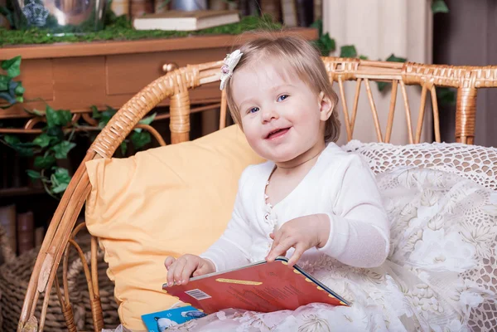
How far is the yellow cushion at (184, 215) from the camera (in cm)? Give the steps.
Endpoints: (141, 151), (141, 331)
Real size ≈ 26.7 cm
Apparent size = 331 − 151 = 180 px
Focal length ≈ 1130 px
Distance = focal length × real size / apparent size = 1130 × 26.7 / 180 = 167.6 cm
